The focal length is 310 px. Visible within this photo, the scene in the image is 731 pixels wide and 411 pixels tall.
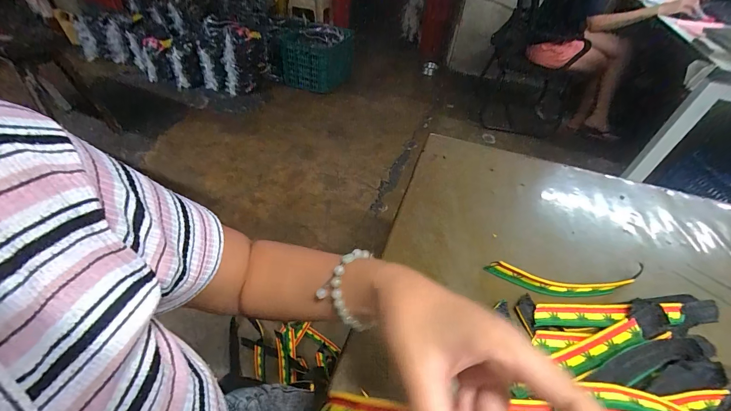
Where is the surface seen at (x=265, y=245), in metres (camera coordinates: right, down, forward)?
(-0.102, 0.041, 0.321)

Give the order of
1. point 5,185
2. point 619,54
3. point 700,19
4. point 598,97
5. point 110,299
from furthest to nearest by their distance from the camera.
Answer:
point 598,97, point 619,54, point 700,19, point 110,299, point 5,185

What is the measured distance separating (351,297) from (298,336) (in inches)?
35.08

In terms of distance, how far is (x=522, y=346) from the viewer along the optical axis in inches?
5.95

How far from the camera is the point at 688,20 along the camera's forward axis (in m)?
1.358

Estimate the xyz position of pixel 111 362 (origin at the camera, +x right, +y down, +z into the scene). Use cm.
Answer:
(-12.0, 7.4, 14.9)

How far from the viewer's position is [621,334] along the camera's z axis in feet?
1.118

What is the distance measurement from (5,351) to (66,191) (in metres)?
0.070

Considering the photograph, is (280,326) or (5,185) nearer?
(5,185)

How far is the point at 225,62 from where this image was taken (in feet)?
7.816

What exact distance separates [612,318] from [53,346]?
474 mm

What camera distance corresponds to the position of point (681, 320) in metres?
0.356

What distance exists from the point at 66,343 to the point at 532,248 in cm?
46.9

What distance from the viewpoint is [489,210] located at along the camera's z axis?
0.491 metres

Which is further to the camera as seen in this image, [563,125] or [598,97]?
[563,125]

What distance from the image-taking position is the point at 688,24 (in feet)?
4.515

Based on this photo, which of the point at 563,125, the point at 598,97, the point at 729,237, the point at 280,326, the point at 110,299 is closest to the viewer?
the point at 110,299

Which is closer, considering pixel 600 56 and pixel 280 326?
pixel 280 326

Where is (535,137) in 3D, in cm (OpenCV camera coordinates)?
(121.9, -48.5, 225.7)

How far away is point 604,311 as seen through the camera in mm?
365

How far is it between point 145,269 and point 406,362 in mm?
155

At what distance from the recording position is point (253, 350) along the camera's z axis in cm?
100.1

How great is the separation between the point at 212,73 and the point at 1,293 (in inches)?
110.33
